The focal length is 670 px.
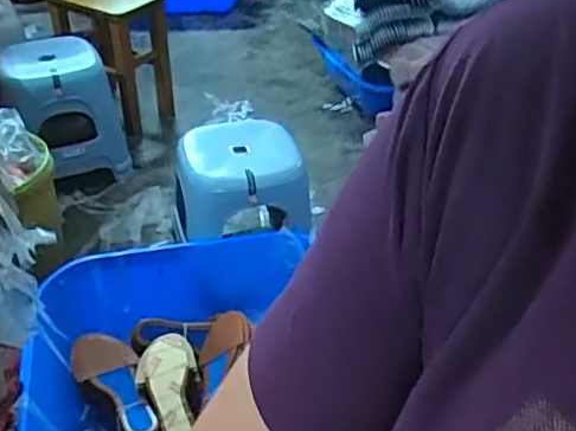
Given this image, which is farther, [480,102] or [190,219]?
[190,219]

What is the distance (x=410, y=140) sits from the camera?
23.3cm

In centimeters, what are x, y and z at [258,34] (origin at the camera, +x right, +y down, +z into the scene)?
(-11.3, -70.0, 257.9)

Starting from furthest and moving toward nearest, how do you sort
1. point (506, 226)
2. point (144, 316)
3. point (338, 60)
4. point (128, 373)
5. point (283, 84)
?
point (283, 84), point (338, 60), point (144, 316), point (128, 373), point (506, 226)

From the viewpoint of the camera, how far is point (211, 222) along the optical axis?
4.532 ft

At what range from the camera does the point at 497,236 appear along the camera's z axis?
207 millimetres

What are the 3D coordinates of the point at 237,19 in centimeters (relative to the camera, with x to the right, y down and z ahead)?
(-20.1, -78.3, 265.7)

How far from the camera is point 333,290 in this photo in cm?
29.8

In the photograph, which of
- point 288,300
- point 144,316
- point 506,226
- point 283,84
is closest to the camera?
point 506,226

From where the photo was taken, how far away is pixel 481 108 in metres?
0.22

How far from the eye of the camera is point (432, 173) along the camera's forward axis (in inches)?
8.78

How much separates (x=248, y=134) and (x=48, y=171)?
1.456 feet

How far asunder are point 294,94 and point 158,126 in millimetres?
501

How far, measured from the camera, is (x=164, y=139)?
199.9 cm

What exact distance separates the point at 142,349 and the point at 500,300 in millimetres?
1075

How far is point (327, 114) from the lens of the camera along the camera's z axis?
2137 mm

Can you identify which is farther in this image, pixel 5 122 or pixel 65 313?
pixel 5 122

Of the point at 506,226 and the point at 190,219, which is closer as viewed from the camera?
the point at 506,226

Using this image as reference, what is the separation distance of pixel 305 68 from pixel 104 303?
134.1 cm

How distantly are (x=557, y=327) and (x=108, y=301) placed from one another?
1.20 meters

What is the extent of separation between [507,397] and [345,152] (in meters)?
1.84

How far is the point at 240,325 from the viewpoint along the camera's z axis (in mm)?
1178

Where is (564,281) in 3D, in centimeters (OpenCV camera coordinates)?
(8.0, 1.9, 19.5)
